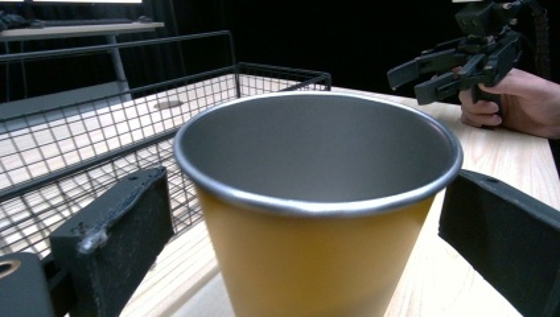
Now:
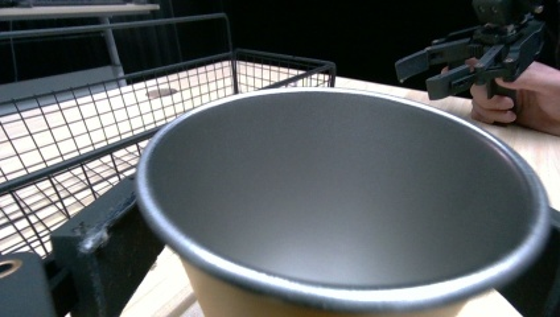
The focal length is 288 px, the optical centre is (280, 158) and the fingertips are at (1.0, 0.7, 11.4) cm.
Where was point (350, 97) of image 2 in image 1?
[335, 98]
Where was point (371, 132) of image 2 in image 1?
[354, 126]
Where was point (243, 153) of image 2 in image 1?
[247, 145]
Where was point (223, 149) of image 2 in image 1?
[230, 141]
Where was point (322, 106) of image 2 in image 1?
[313, 106]
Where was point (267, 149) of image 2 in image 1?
[267, 142]
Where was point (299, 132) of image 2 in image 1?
[294, 128]
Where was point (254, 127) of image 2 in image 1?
[256, 123]
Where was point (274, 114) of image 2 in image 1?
[273, 112]
